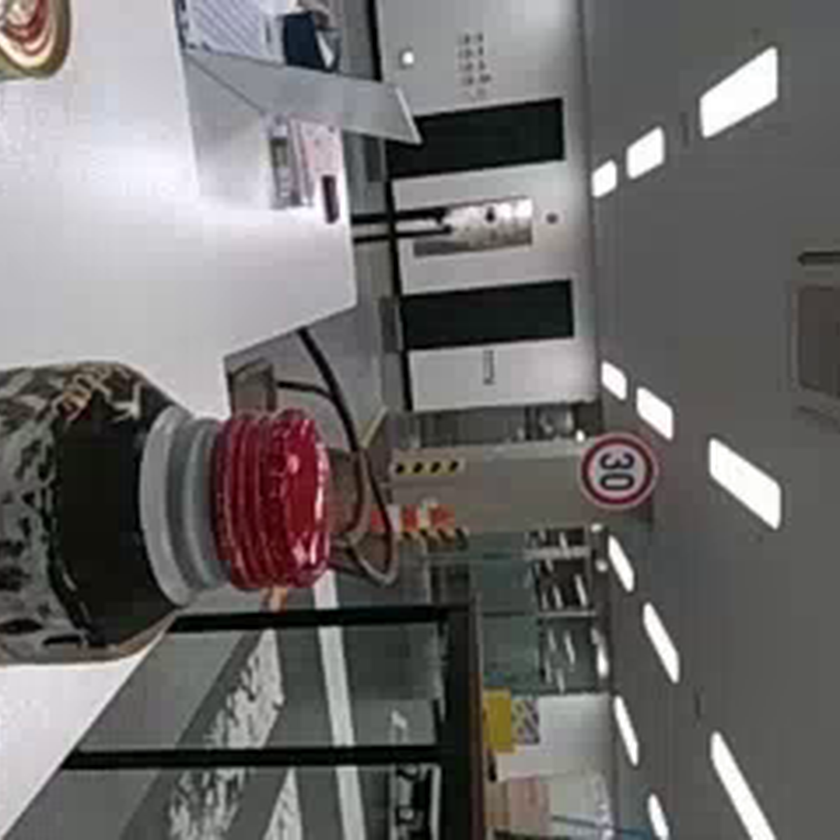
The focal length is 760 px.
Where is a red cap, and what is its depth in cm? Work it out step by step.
Position in the image: (271, 474)
Opposite edges: (271, 418), (271, 586)
Size in the image = 586 - 418 = 168 px
Physical size: about 3.6 cm
Distance = focal length * physical size / size in the image = 760 * 3.6 / 168 = 16.3 cm
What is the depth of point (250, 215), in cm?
104.6
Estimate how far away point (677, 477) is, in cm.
553.3
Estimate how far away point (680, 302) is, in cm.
532.4
